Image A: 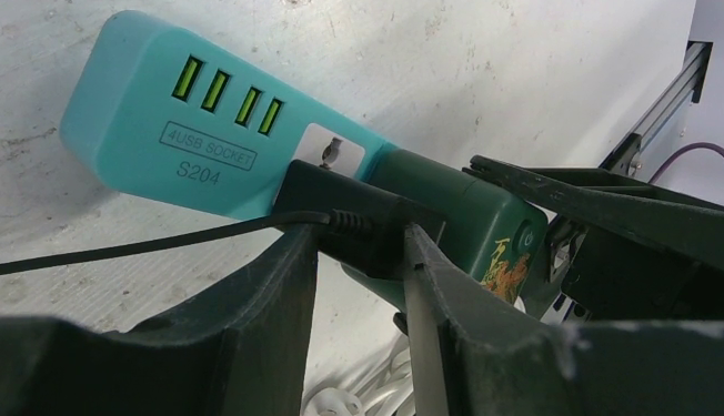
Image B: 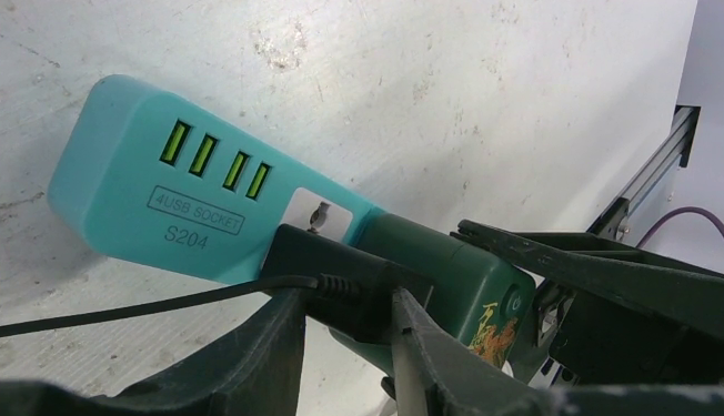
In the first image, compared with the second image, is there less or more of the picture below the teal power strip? more
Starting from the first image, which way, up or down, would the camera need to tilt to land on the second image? up
